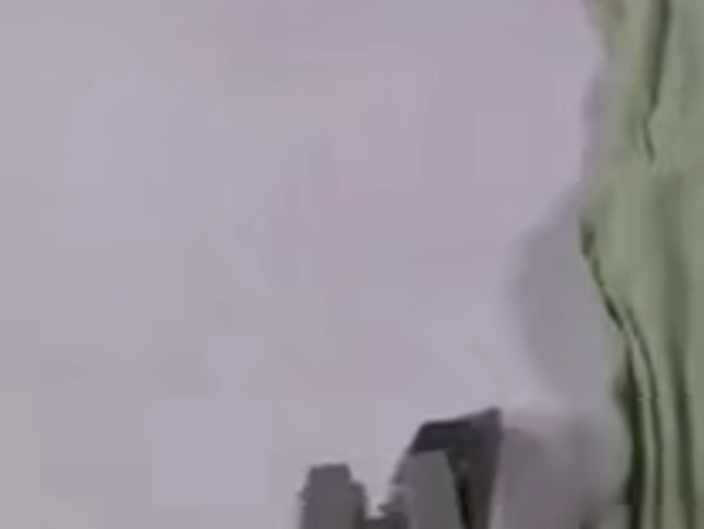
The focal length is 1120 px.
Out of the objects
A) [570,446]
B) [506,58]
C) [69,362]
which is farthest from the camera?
[506,58]

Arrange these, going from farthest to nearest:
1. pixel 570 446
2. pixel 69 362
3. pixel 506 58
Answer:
1. pixel 506 58
2. pixel 69 362
3. pixel 570 446

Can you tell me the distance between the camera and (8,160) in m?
0.391

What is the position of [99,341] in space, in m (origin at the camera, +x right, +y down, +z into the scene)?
(-0.064, 0.019, 0.313)

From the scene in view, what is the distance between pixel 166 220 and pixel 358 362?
0.299ft

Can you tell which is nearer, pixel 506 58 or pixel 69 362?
pixel 69 362

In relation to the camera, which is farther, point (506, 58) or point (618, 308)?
point (506, 58)

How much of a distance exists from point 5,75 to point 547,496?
28.3cm

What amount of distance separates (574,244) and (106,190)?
0.151 m

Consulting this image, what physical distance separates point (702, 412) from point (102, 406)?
0.481 feet

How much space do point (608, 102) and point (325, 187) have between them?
94 mm

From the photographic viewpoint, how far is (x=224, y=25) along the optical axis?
1.444 feet

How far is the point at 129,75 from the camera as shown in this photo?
1.385 ft

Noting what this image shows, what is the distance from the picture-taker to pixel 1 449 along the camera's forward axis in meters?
0.291

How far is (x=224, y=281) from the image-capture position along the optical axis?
323 millimetres

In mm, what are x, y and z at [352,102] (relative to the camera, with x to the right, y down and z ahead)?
(1, -55, 382)

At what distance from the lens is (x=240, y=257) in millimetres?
329

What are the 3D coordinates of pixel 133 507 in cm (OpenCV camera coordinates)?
(-4.7, 5.3, 26.8)

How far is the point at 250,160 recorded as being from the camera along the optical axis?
0.366m

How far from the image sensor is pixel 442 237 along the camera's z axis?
31.8 centimetres

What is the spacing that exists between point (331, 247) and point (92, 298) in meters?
0.066

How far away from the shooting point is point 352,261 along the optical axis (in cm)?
31.8
